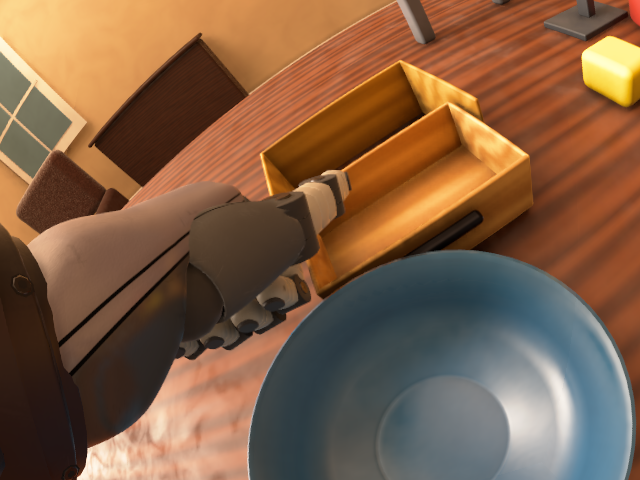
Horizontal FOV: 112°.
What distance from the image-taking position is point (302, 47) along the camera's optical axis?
280.7 centimetres

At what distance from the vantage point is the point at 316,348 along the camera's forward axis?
150mm

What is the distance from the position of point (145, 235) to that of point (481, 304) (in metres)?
0.132

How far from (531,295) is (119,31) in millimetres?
3414

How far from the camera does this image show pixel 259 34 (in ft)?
8.592

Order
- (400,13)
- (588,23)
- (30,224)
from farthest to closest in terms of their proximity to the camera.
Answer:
(30,224), (400,13), (588,23)

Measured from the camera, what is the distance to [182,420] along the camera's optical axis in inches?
8.48

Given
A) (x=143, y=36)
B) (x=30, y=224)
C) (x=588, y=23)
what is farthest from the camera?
(x=143, y=36)

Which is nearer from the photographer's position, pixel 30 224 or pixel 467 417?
pixel 467 417

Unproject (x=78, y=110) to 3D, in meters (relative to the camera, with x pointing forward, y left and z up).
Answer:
(2.508, 2.434, 1.305)

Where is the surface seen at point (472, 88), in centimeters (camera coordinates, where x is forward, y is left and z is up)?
(25.2, -13.7, 13.6)

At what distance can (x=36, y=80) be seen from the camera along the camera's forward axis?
6.779 ft

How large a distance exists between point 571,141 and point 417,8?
249 mm

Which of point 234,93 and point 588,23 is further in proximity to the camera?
point 234,93

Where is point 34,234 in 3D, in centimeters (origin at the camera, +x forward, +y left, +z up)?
(260.6, 308.0, 5.9)

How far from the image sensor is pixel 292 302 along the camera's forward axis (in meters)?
0.137

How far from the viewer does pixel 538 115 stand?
0.646ft

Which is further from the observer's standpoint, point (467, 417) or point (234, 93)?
point (234, 93)

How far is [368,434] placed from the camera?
5.49 inches

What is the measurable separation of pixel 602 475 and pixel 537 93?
0.855ft

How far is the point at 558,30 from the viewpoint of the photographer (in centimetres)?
22.9

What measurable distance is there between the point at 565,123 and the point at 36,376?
0.281 metres

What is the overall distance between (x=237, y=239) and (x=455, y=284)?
0.316 feet
